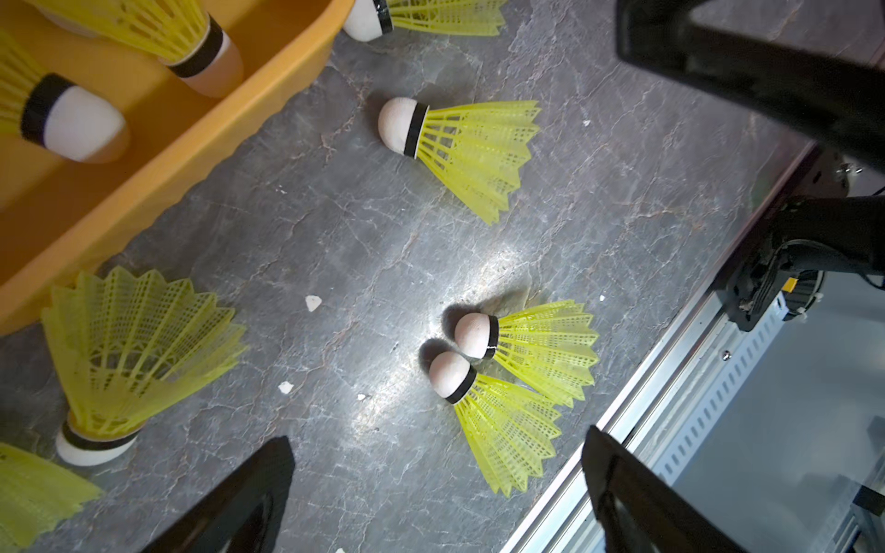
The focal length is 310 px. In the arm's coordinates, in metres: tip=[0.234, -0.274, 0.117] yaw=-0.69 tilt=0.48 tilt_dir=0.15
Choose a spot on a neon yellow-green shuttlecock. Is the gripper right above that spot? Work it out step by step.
Neon yellow-green shuttlecock: pixel (539, 342)
Spot straight below the gripper: (382, 340)
Error right in the picture ≈ 0.087 m
Error up in the picture ≈ 0.002 m
Picture right, in the arm's axes = (cos(yaw), sin(yaw)) = (cos(-0.69), sin(-0.69)) = (0.771, -0.637)
Picture up, in the arm's axes = (-sin(yaw), cos(yaw)) = (0.637, 0.771)
Move = error right × picture right + error up × picture up = 0.087 × (0.771, -0.637) + 0.002 × (0.637, 0.771) = (0.068, -0.054) m
Goal = tip + move = (0.234, -0.274) + (0.068, -0.054) = (0.302, -0.328) m
Distance to move = √(0.068² + (-0.054)²) = 0.087 m
Lined up (within 0.02 m)? 0.087 ≥ 0.02, so no
